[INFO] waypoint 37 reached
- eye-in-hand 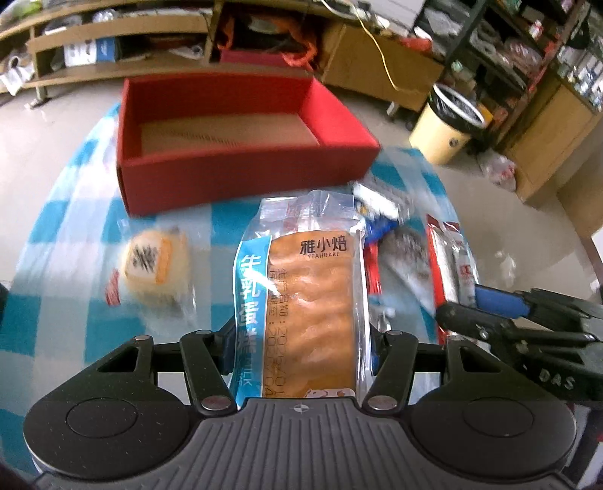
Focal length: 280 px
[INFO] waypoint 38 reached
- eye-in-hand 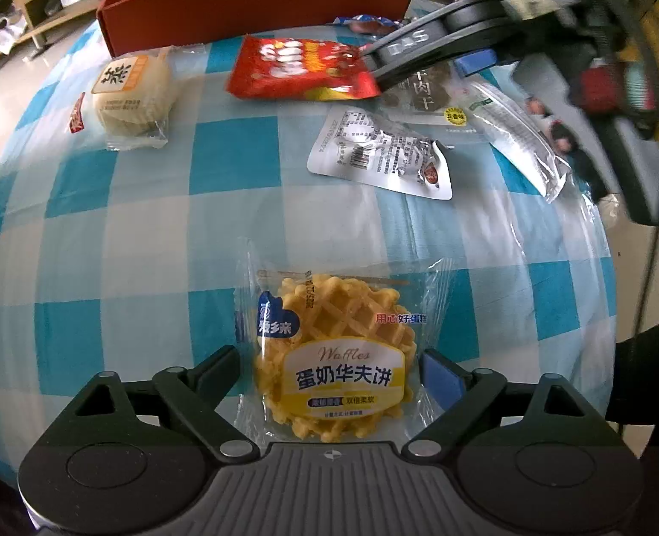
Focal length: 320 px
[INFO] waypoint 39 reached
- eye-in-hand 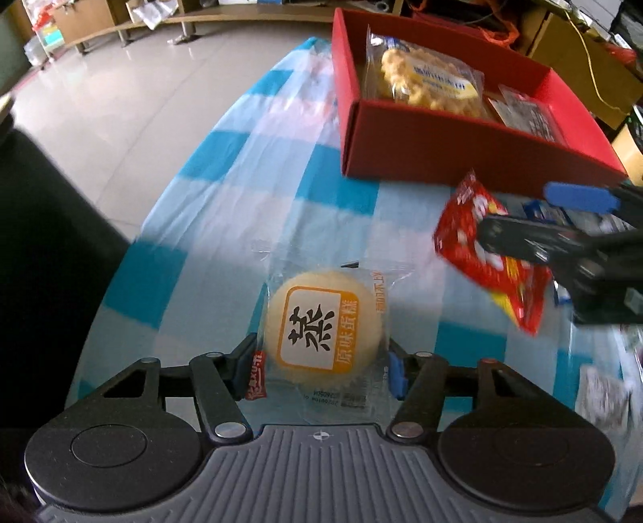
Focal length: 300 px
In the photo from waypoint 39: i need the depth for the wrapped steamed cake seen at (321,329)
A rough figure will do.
It's about 5 inches away.
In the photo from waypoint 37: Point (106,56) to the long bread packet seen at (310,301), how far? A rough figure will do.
44 inches
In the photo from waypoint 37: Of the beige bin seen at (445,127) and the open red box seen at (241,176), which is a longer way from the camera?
The more distant is the beige bin.
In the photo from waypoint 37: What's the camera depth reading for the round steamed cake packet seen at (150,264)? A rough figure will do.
That's 7 inches.
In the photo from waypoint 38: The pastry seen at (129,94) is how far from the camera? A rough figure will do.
Depth: 6 inches.
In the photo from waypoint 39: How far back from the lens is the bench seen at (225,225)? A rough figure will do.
Depth: 8 inches.
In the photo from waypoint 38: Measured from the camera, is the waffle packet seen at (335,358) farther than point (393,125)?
no
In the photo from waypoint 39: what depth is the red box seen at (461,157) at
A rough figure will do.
Around 7 inches.
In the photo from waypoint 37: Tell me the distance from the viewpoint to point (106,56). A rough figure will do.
Somewhere near 24 inches.
